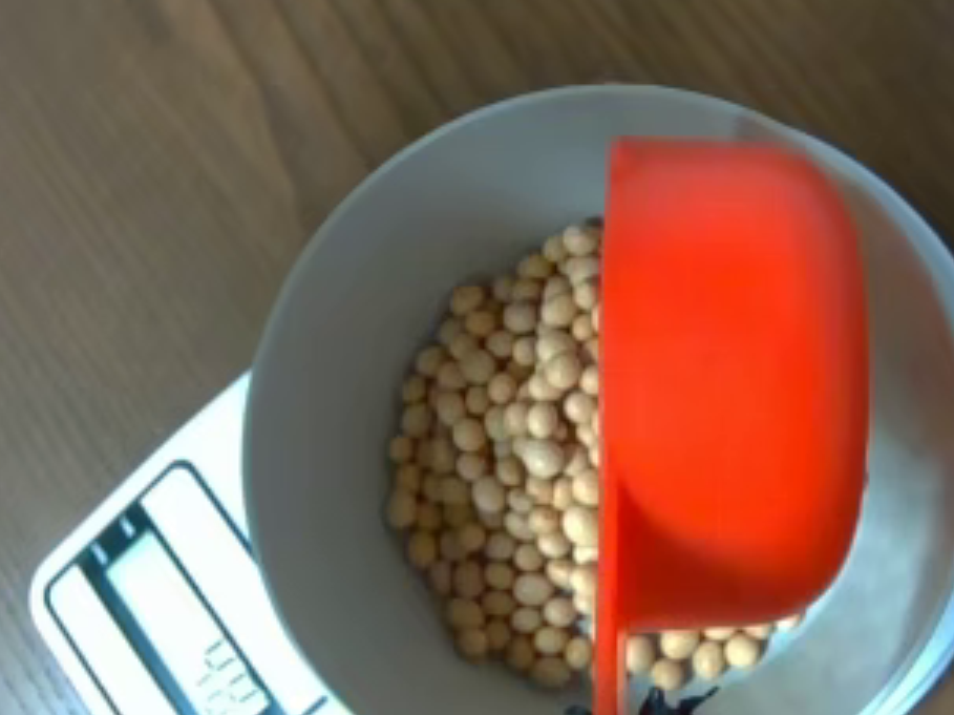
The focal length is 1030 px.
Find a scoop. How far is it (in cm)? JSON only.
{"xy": [735, 357], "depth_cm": 10.6}
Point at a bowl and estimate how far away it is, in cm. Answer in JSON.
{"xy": [495, 181], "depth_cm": 18.5}
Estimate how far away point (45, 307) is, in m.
0.275
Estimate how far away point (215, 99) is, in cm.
27.2
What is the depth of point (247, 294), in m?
0.266
